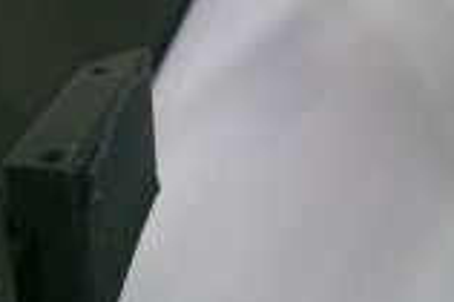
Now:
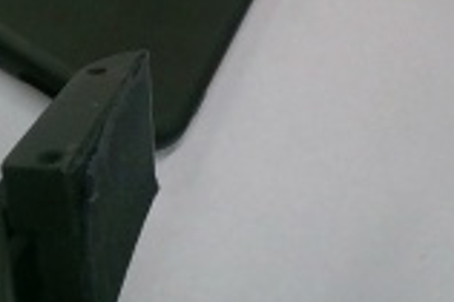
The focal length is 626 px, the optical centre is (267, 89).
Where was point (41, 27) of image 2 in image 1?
out of view
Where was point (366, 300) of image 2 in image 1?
out of view
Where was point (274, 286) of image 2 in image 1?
out of view
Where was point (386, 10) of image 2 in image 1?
[294, 95]
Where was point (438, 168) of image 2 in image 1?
[353, 269]
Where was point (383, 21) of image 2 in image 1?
[290, 109]
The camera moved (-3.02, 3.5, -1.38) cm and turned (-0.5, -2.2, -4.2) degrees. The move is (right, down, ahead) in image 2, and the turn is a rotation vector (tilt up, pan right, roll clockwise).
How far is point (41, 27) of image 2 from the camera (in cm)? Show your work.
Same point in image 1: out of view, so can't triangulate
Estimated depth ≈ 16.7 cm
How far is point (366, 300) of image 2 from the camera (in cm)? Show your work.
Same point in image 1: out of view, so can't triangulate
Estimated depth ≈ 19.1 cm
